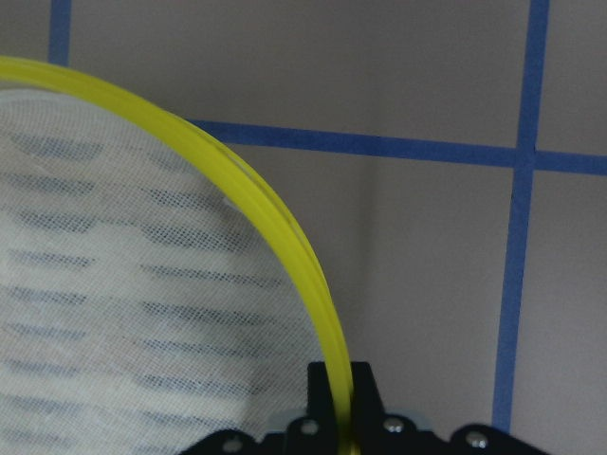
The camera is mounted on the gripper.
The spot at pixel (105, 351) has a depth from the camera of 0.17m.
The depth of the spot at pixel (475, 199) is 0.22m.
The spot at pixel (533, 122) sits 0.22m from the camera.
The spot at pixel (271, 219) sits 0.13m from the camera.
